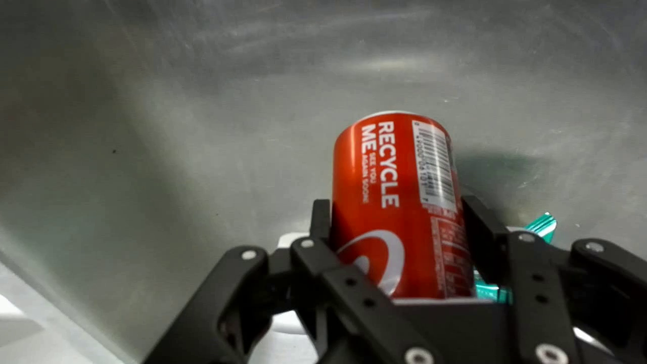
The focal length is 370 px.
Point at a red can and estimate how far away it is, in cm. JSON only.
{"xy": [398, 224], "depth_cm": 13.2}
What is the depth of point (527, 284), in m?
0.090
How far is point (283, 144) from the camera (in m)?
0.247
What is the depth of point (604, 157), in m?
0.233
